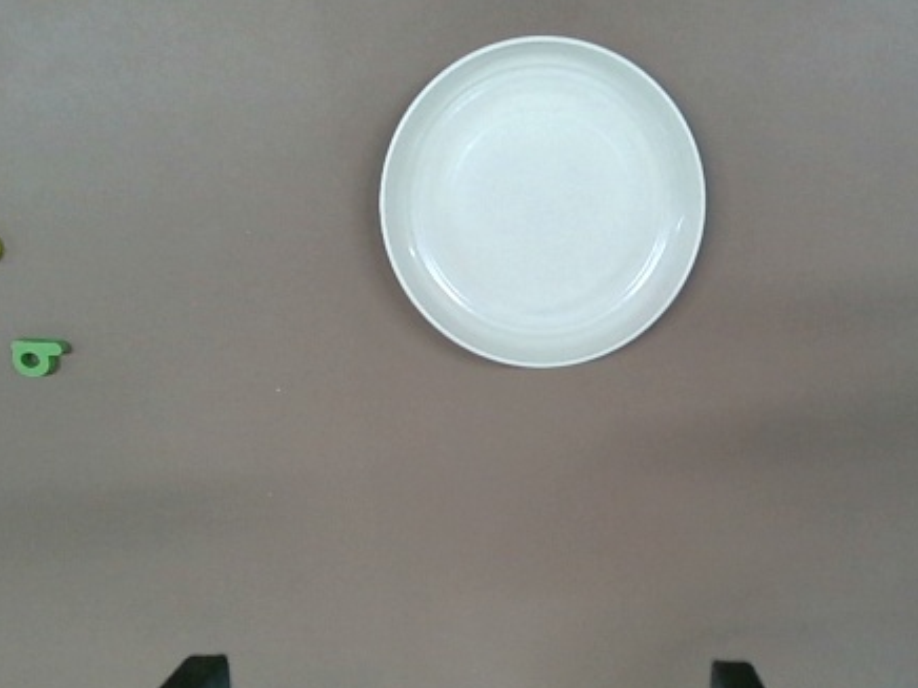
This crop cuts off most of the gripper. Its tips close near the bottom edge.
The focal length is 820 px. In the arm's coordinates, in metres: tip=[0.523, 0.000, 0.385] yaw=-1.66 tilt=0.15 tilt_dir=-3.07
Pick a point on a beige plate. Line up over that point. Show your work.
Beige plate: pixel (542, 200)
Going straight down, the gripper lands at: (494, 323)
Offset right in the picture ≈ 0.032 m
Offset up in the picture ≈ 0.077 m
Picture right, in the arm's axes = (cos(yaw), sin(yaw)) = (cos(-1.66), sin(-1.66)) = (-0.089, -0.996)
Picture up, in the arm's axes = (-sin(yaw), cos(yaw)) = (0.996, -0.089)
Move = offset right × picture right + offset up × picture up = 0.032 × (-0.089, -0.996) + 0.077 × (0.996, -0.089) = (0.074, -0.039) m
Goal = tip + move = (0.523, 0.000) + (0.074, -0.039) = (0.597, -0.039) m
Distance to move = √(0.074² + (-0.039)²) = 0.084 m
Lined up already (within 0.02 m)? 0.084 ≥ 0.02, so no
